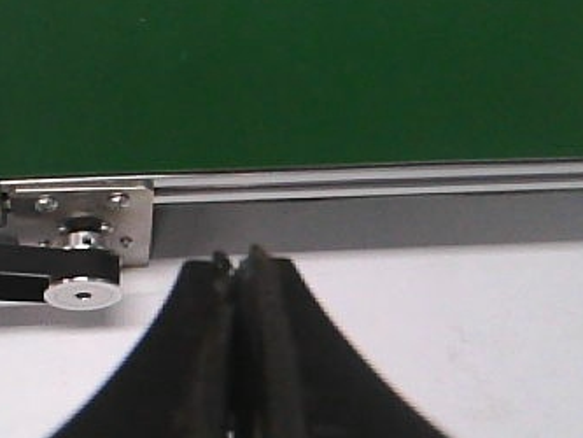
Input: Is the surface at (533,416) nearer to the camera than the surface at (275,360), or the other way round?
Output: the surface at (275,360)
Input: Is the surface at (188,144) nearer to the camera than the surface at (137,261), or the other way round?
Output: the surface at (188,144)
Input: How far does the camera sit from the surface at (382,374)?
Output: 35.0 centimetres
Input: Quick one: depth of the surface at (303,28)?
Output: 32.9 centimetres
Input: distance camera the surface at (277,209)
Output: 37.5 centimetres
